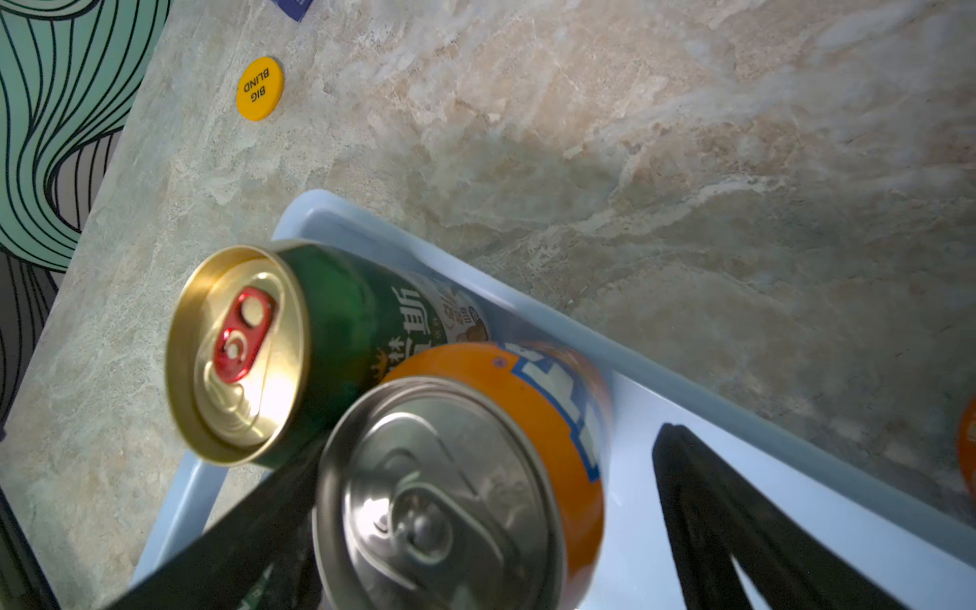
[request] What lateral offset do the fingertips have to make up to be aligned with the yellow disc (mm)? Roughly is fine.
[reply] 200 to the left
[request] If the gripper moves 200 millimetres in the direction it points, is it still short of the yellow disc, or not?
[reply] Yes.
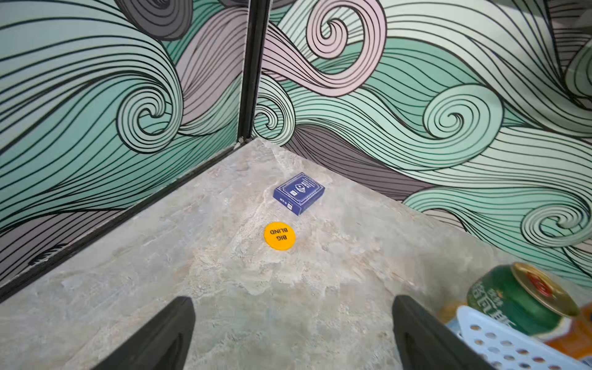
[request] What lateral offset do the fingertips have to make up to be aligned with the green gold-topped can (mm)? Roughly is fine.
[reply] 223 to the right
[request] If the gripper moves 200 millimetres in the direction it points, is it still short of the green gold-topped can, or not?
[reply] No.
